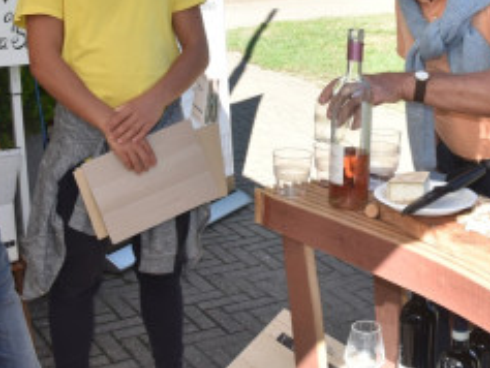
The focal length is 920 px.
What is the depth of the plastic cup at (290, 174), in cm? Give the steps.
Opposite edges: (291, 146), (291, 195)
Real size ≈ 15.0 cm
Size in pixels = 195 − 146 = 49 px
Distance from the camera = focal length × real size / size in pixels = 920 × 15.0 / 49 = 281.6 cm
